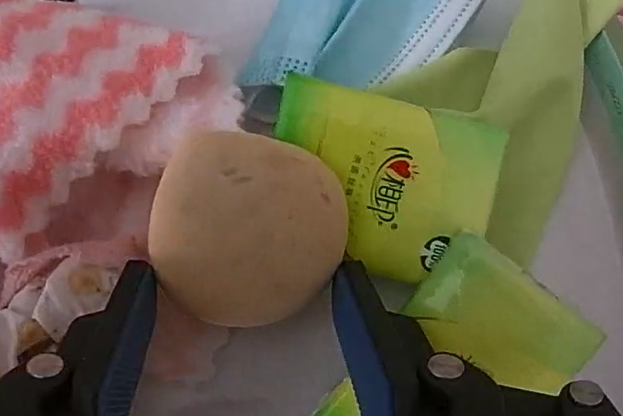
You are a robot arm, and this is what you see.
How wide does the hand have to open to take the tan bun-shaped sponge at pixel (246, 242)?
A: 0.05 m B: 0.03 m C: 0.02 m
Answer: A: 0.05 m
From where this photo was taken, how far away is the green cloth at pixel (530, 87)?
A: 0.22 m B: 0.14 m
Answer: B: 0.14 m
Which is the more faraway one, the blue mask at pixel (365, 11) or the tan bun-shaped sponge at pixel (246, 242)?
A: the blue mask B: the tan bun-shaped sponge
Answer: A: the blue mask
